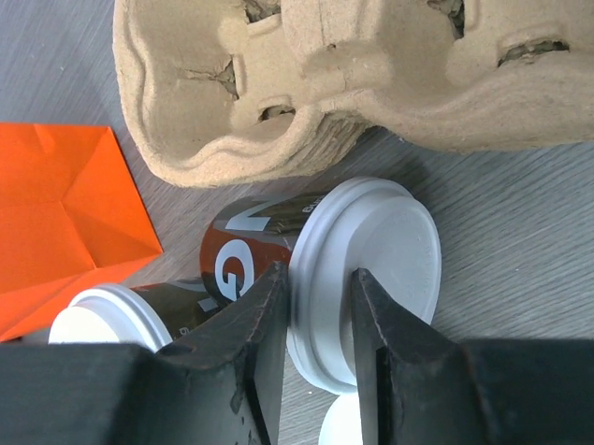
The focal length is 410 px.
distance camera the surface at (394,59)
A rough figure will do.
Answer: 5 inches
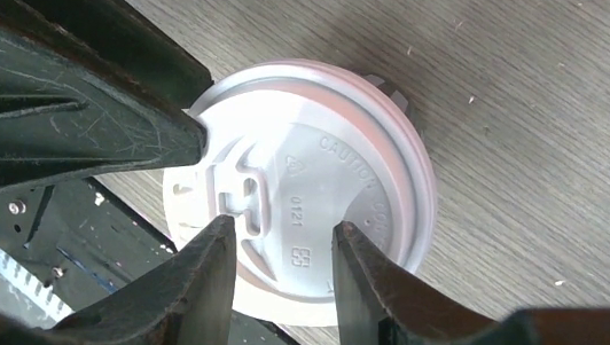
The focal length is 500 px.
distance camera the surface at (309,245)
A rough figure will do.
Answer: 6 inches
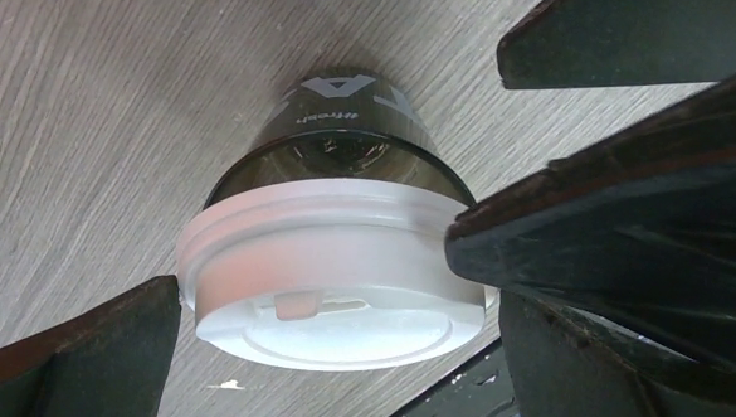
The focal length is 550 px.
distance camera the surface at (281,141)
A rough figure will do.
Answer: 6 inches
